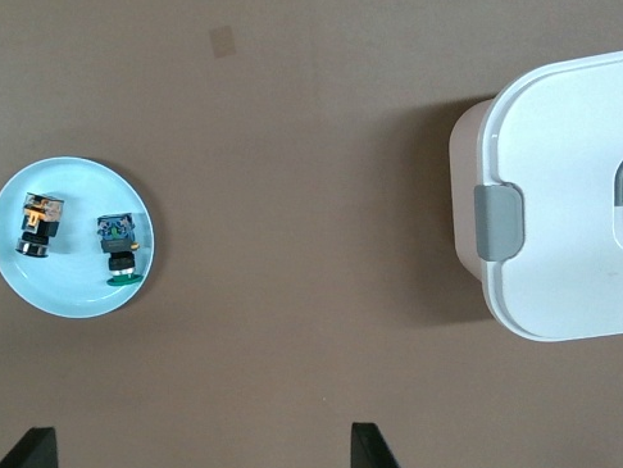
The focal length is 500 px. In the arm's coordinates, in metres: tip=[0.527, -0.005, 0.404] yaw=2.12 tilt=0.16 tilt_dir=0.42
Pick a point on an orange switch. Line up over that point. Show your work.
Orange switch: at (40, 223)
Where the gripper would land: (236, 214)
Gap right in the picture ≈ -0.210 m
Gap up in the picture ≈ 0.000 m
Picture right, in the arm's axes = (cos(yaw), sin(yaw)) = (cos(2.12), sin(2.12)) = (-0.522, 0.853)
Picture up, in the arm's axes = (-sin(yaw), cos(yaw)) = (-0.853, -0.522)
Move = gap right × picture right + gap up × picture up = -0.210 × (-0.522, 0.853) + 0.000 × (-0.853, -0.522) = (0.110, -0.179) m
New position = tip + move = (0.527, -0.005) + (0.110, -0.179) = (0.637, -0.184) m
Distance to move = √(0.110² + (-0.179)²) = 0.210 m
Lined up already (within 0.02 m)? 0.210 ≥ 0.02, so no
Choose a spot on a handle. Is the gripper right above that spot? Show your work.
Handle: at (622, 182)
Where the gripper would land: (236, 214)
Gap right in the picture ≈ 0.318 m
Gap up in the picture ≈ 0.048 m
Picture right, in the arm's axes = (cos(yaw), sin(yaw)) = (cos(2.12), sin(2.12)) = (-0.522, 0.853)
Picture up, in the arm's axes = (-sin(yaw), cos(yaw)) = (-0.853, -0.522)
Move = gap right × picture right + gap up × picture up = 0.318 × (-0.522, 0.853) + 0.048 × (-0.853, -0.522) = (-0.207, 0.246) m
New position = tip + move = (0.527, -0.005) + (-0.207, 0.246) = (0.320, 0.241) m
Distance to move = √((-0.207)² + 0.246²) = 0.322 m
Lined up (within 0.02 m)? 0.322 ≥ 0.02, so no
